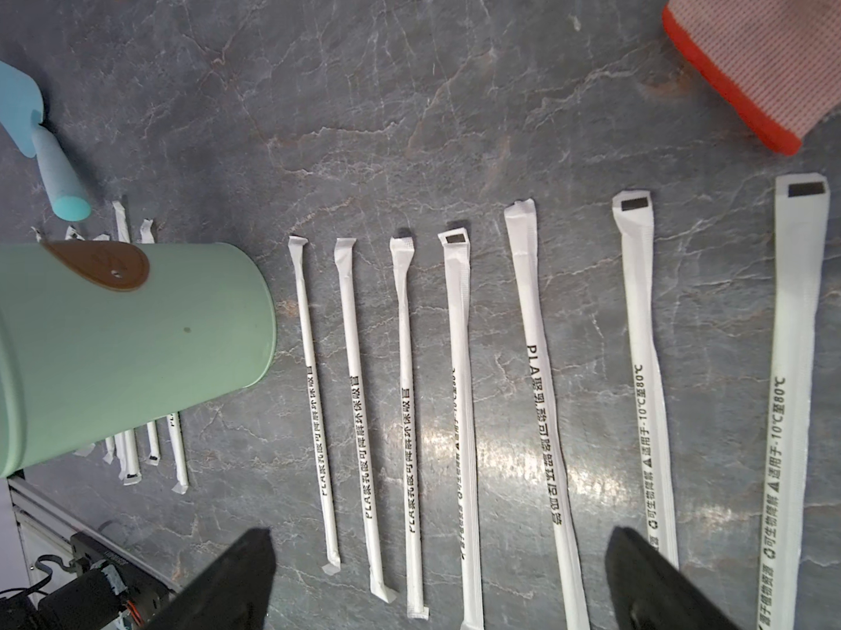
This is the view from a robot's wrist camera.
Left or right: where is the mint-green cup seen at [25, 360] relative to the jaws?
left
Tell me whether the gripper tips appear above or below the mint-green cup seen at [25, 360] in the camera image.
below
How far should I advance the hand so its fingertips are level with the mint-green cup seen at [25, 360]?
roughly 80 millimeters
